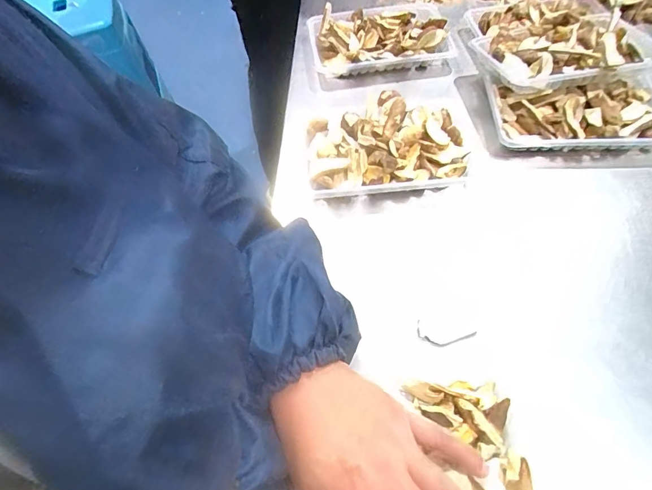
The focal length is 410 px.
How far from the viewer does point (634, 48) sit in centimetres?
52.6

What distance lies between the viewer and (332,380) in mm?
293

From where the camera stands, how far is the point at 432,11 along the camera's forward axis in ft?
2.136

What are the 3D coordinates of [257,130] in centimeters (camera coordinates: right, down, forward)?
(-21.0, -35.1, 126.3)

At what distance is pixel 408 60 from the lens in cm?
60.2

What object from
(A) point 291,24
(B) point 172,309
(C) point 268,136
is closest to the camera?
(B) point 172,309

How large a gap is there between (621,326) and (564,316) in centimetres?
4.8

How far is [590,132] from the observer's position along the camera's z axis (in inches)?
19.65

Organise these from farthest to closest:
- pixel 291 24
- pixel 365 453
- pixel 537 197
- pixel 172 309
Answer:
pixel 291 24 → pixel 537 197 → pixel 365 453 → pixel 172 309

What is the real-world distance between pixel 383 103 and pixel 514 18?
30.6 cm

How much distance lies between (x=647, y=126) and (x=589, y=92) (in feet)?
0.260

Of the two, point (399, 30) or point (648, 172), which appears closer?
point (648, 172)

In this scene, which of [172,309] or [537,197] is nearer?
[172,309]

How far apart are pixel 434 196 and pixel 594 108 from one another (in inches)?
9.27

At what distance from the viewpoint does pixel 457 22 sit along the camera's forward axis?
66.7 cm

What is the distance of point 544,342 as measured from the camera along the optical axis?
1.335 feet

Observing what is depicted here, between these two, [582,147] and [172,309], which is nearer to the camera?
[172,309]

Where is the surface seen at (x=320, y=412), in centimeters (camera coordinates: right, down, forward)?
(-0.4, 11.5, 28.0)

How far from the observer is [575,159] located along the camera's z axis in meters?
0.505

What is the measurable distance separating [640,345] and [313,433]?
1.040ft

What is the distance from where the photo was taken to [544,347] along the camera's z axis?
40.5cm

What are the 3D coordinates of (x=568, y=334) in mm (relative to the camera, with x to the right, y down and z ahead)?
(239, 88, 403)

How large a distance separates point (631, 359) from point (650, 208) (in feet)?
0.606
